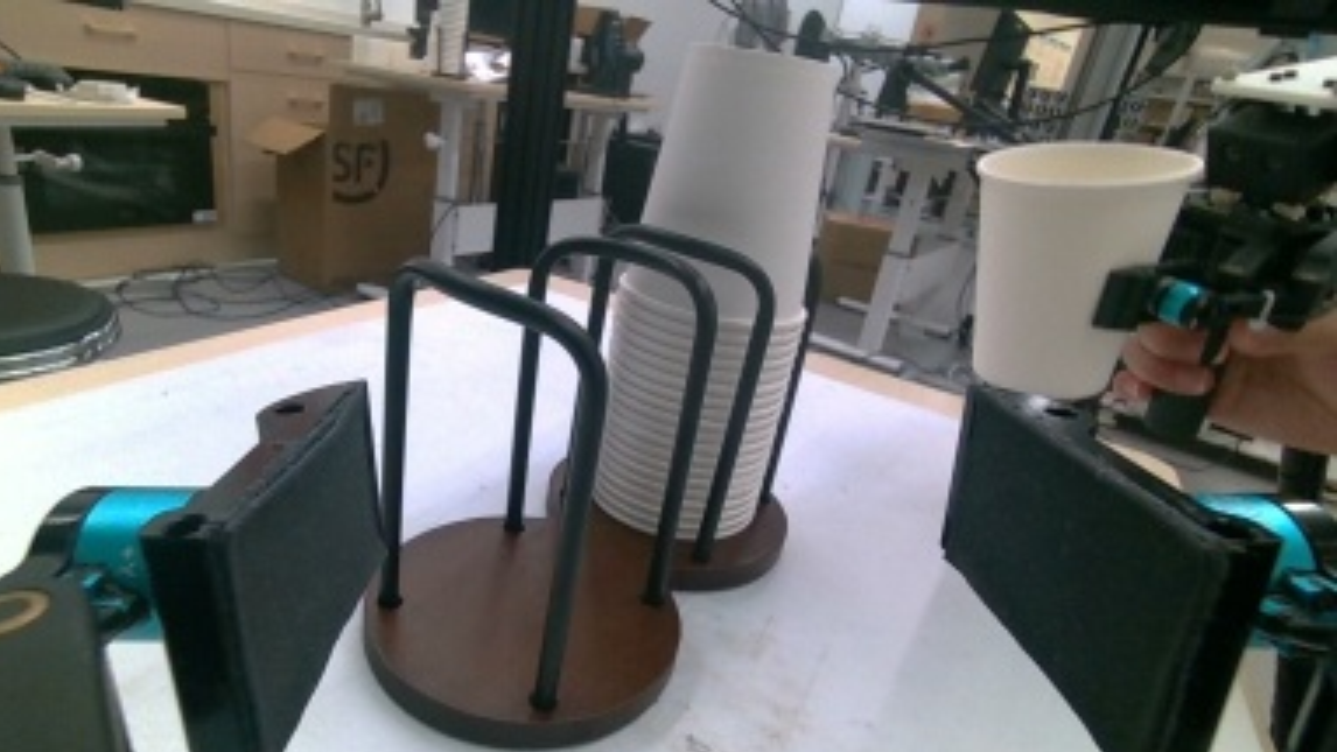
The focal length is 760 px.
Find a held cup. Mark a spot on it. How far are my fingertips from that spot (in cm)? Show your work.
Where the fingertips would meet: at (664, 462), depth ~ 11.2 cm
Held cup: at (1069, 264), depth ~ 29.1 cm
Forward = object depth - fingertip depth = 29.1 - 11.2 = 17.9 cm
Right of the fingertips ~ 17.4 cm
Down from the fingertips ~ -6.6 cm
Straight-line distance = sqrt(forward**2 + right**2 + down**2) = sqrt(17.9**2 + 17.4**2 + (-6.6)**2) = 25.8 cm
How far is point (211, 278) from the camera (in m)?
2.466
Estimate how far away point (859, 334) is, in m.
3.192
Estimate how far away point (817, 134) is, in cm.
26.4
